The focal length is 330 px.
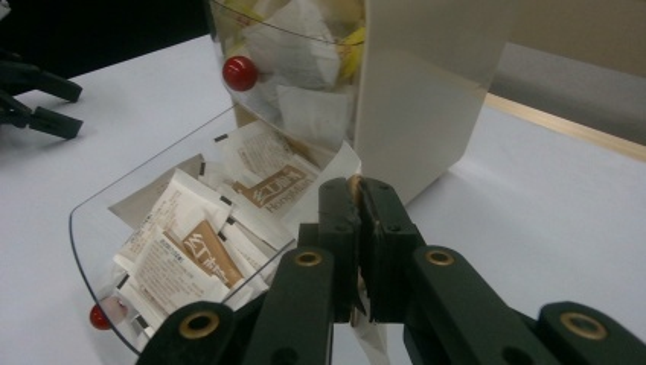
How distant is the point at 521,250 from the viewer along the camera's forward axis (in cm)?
25.0

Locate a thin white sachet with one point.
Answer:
(374, 341)

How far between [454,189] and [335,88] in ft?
0.635

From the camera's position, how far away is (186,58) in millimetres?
485

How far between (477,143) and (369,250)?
304 millimetres

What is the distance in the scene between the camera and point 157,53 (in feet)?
1.623

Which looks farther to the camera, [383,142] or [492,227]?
[492,227]

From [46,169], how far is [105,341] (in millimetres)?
204

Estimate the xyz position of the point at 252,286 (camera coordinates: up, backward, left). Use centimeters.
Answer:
(-5.4, -17.2, 3.7)

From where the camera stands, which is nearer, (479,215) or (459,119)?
(459,119)

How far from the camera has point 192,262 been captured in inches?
6.85

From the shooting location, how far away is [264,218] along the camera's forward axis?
19.6 cm

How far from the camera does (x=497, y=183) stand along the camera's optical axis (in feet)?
0.987

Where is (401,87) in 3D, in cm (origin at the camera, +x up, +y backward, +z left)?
(4.6, -16.0, -3.8)

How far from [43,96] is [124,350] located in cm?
36.8

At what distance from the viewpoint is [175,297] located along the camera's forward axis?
174 mm

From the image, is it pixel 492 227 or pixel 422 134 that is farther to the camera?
pixel 492 227

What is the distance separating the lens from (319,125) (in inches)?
6.26
